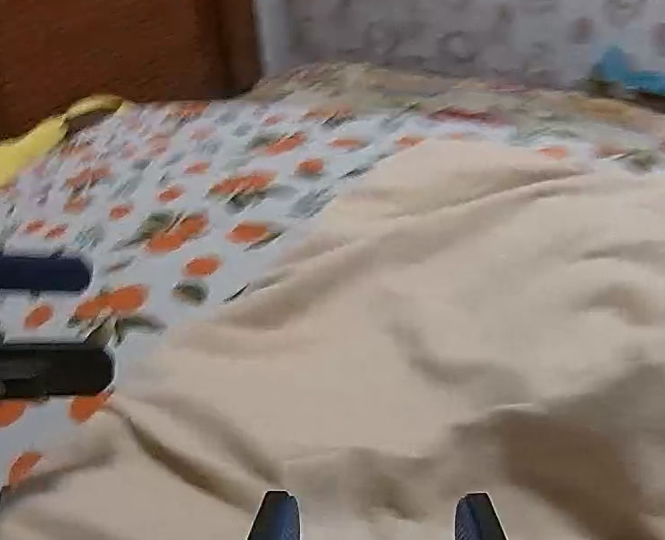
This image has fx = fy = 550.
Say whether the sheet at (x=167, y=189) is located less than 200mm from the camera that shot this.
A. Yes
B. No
B
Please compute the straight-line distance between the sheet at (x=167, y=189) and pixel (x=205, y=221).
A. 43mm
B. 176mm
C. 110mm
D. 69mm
D
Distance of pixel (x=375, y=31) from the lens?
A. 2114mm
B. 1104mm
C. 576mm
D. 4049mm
A
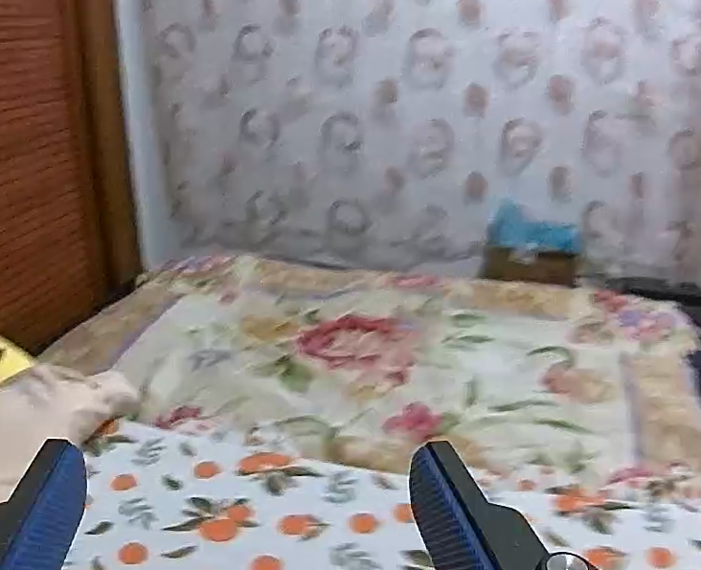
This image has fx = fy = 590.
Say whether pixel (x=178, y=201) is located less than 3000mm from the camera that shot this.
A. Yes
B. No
A
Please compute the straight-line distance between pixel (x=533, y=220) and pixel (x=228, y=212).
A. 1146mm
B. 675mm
A
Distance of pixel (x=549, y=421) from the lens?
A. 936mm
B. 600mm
A
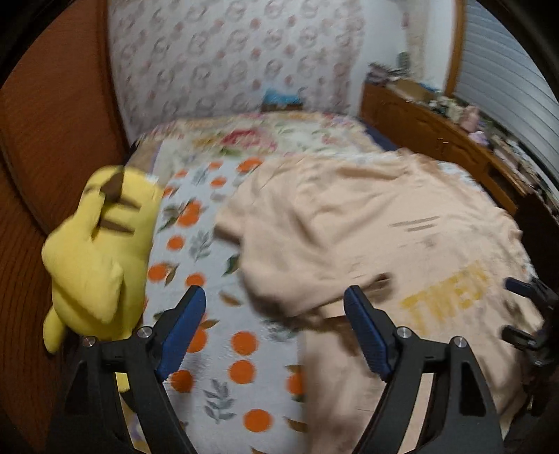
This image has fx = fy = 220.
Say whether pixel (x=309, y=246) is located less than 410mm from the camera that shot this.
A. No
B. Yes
B
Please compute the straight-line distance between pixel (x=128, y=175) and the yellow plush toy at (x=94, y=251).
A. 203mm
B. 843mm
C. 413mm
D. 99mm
A
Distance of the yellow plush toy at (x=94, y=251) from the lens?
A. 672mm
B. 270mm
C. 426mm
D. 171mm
B
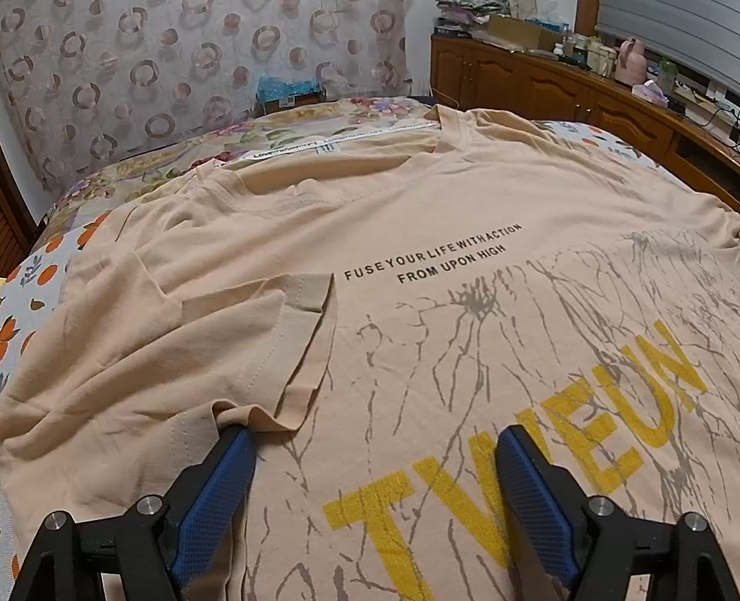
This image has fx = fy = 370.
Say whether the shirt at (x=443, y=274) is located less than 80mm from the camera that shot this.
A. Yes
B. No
B
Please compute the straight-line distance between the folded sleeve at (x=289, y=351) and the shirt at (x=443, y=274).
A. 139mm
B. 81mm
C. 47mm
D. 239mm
B
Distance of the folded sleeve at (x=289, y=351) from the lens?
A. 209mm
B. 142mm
B
